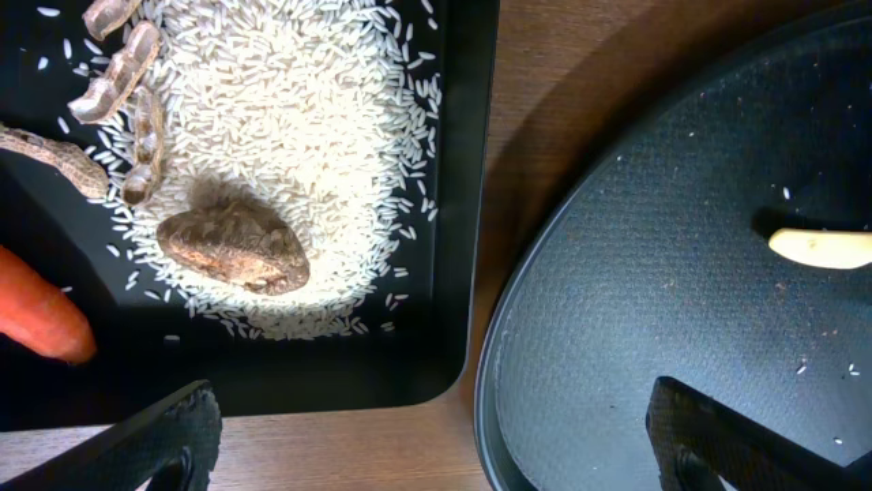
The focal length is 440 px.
To be in line with the carrot at pixel (44, 321), the fingertips should slide 15.8 cm to the left.
Relative to the gripper, the shallow black bin at pixel (383, 368) is on the left.
Measured along the approach axis, the fingertips are short of the shallow black bin at pixel (383, 368) by 9.3 cm.
